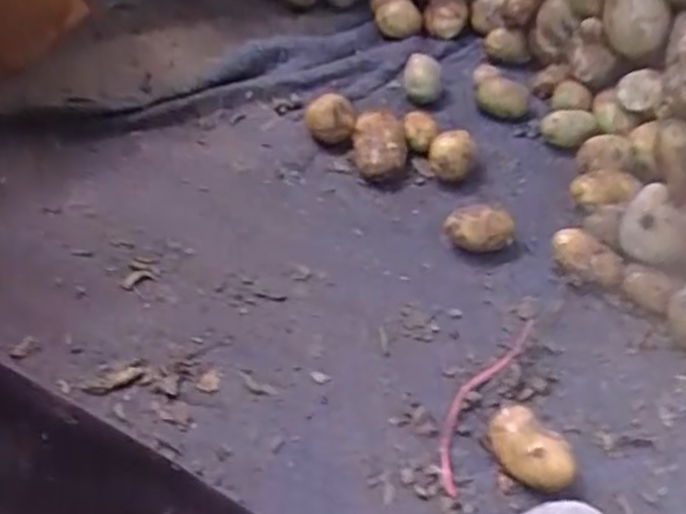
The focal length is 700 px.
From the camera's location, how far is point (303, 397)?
582 mm

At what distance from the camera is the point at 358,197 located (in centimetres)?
73.0

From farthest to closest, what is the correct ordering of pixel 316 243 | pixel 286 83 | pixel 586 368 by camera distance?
pixel 286 83
pixel 316 243
pixel 586 368

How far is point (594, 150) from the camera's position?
0.790 meters

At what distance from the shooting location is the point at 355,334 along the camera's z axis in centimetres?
62.3

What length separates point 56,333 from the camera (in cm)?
60.8

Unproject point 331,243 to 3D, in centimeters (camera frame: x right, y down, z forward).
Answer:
(-1.1, -1.3, 68.3)

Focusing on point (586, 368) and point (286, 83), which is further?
point (286, 83)

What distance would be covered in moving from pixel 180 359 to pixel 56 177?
27.4 centimetres

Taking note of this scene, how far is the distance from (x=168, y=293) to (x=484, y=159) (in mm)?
380

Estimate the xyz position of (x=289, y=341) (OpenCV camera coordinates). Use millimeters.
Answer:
(-46, 74, 619)

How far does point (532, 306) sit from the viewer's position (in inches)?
25.97

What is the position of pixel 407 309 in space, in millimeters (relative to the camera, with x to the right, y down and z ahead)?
(59, 49, 642)

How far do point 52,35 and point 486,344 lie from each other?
62.8 centimetres

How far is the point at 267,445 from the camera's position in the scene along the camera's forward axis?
55.2 centimetres

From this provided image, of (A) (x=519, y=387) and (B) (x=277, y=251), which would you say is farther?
(B) (x=277, y=251)

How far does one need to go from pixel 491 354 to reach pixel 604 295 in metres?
0.144

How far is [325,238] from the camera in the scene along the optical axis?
690 mm

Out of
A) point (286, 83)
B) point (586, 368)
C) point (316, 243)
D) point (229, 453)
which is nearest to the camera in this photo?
point (229, 453)

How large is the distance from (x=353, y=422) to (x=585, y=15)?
628 millimetres

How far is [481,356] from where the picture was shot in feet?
2.018

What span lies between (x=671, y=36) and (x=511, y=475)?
22.46 inches

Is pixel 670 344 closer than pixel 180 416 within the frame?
No
